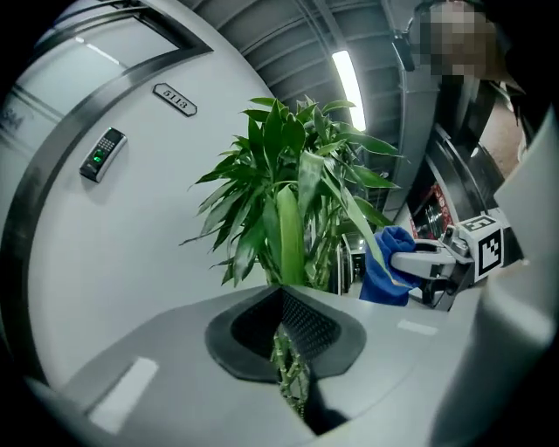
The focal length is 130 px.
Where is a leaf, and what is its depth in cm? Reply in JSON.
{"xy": [289, 235], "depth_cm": 18.1}
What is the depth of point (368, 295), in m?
0.18
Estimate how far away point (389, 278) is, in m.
0.16
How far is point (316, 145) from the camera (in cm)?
37.8
